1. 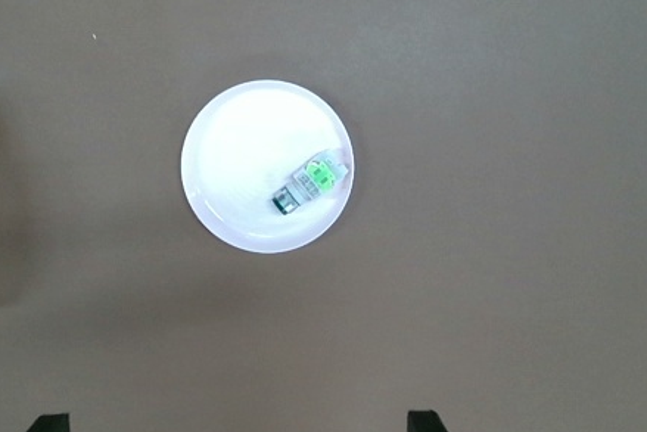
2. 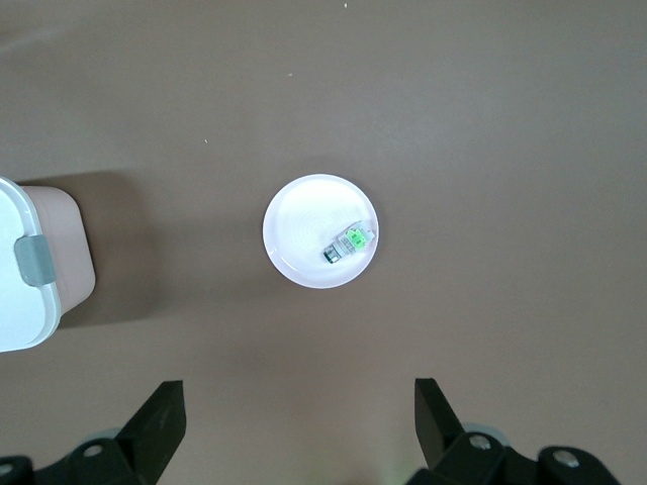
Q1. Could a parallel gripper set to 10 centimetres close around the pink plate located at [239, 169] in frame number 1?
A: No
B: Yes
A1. A

